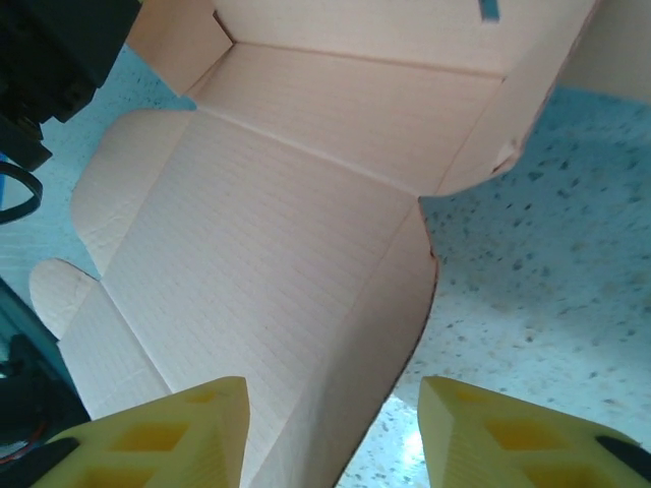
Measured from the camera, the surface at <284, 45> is 17 centimeters away.
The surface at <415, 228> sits 11 centimeters from the camera.
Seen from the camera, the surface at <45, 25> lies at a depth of 14 centimeters.
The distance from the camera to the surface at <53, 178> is 42 centimeters.
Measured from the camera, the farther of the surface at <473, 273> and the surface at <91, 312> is the surface at <91, 312>.
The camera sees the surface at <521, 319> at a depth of 15 centimeters.
